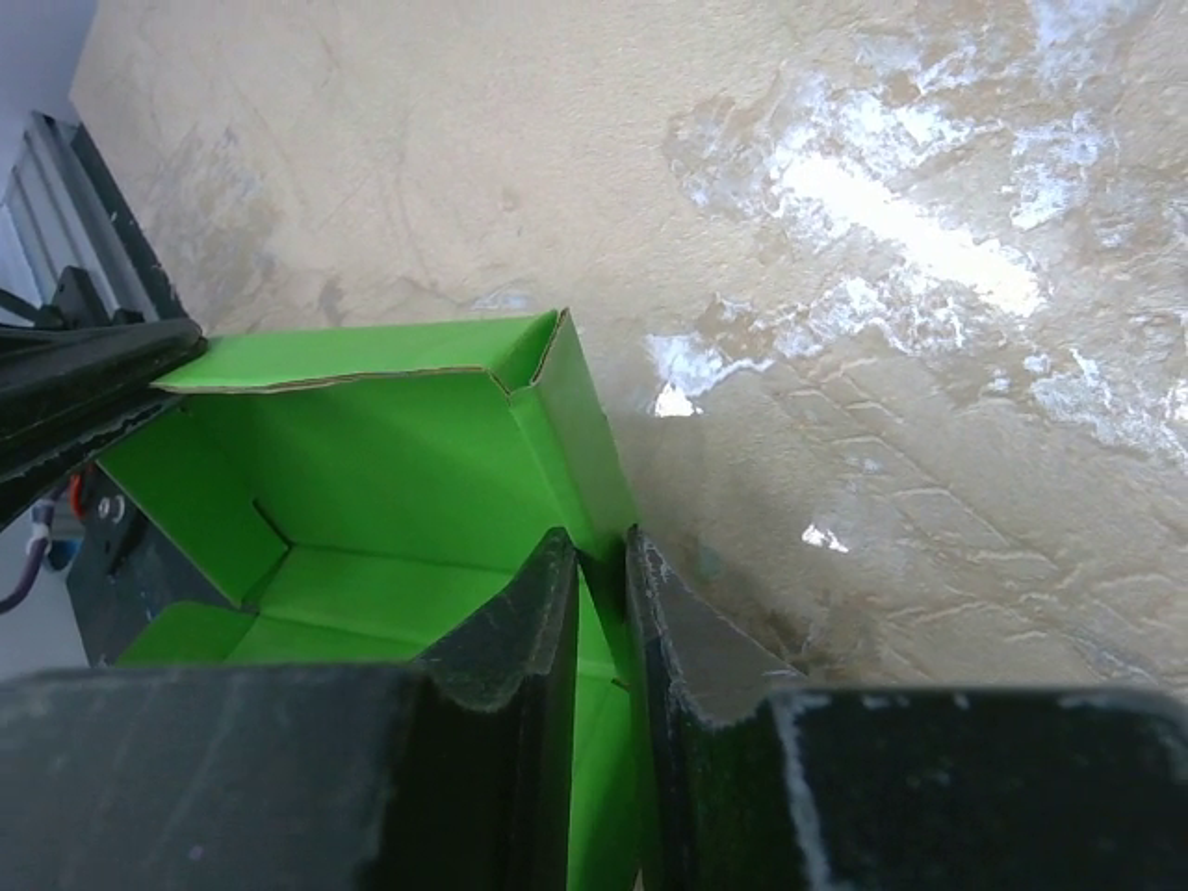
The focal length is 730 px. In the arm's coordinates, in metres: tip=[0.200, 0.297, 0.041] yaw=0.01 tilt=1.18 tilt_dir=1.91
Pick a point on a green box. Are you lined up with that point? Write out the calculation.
Green box: at (361, 481)
Spot straight below the gripper: (678, 551)
Gap right in the image ≈ -0.069 m
Gap up in the image ≈ 0.018 m
Image right, in the arm's axes = (cos(yaw), sin(yaw)) = (cos(0.01), sin(0.01)) = (1.000, 0.010)
Image up, in the arm's axes = (-sin(yaw), cos(yaw)) = (-0.010, 1.000)
Move = gap right × image right + gap up × image up = -0.069 × (1.000, 0.010) + 0.018 × (-0.010, 1.000) = (-0.069, 0.017) m
New position = tip + move = (0.200, 0.297) + (-0.069, 0.017) = (0.131, 0.314) m
Distance to move = √((-0.069)² + 0.017²) = 0.071 m
Lined up (within 0.02 m)? 0.071 ≥ 0.02, so no
